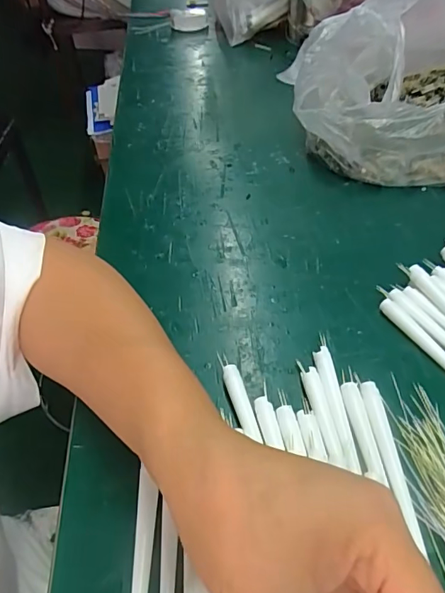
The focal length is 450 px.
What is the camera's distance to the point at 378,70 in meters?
0.507

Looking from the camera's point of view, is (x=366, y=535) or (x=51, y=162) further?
(x=51, y=162)

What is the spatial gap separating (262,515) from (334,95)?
0.508 meters

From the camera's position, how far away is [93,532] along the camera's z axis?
0.817 ft

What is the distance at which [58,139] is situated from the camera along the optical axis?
1784 millimetres

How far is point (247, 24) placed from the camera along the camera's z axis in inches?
27.99

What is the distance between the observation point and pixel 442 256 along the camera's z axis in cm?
36.4

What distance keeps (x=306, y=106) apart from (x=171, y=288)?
223 millimetres

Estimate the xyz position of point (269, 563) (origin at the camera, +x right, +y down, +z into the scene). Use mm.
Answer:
(15, 83, 141)

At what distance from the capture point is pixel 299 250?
0.397 meters

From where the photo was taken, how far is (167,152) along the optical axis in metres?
0.511

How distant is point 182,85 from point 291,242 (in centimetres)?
35.8

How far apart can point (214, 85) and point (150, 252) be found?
13.82 inches

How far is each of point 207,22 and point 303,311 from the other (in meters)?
0.656

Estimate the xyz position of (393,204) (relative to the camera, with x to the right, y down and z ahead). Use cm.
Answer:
(16.5, -9.0, 43.8)

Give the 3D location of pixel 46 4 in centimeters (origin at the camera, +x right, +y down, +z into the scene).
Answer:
(-77.1, -128.2, 198.4)

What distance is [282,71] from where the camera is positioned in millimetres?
637

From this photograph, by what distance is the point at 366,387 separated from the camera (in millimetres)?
291

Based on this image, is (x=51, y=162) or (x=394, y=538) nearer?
(x=394, y=538)

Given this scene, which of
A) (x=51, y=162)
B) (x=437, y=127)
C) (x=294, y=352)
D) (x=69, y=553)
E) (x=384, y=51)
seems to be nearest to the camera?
(x=69, y=553)

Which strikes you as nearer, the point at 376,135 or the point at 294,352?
the point at 294,352

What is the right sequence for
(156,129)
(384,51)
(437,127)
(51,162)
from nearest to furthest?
(437,127) → (384,51) → (156,129) → (51,162)

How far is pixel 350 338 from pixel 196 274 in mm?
134
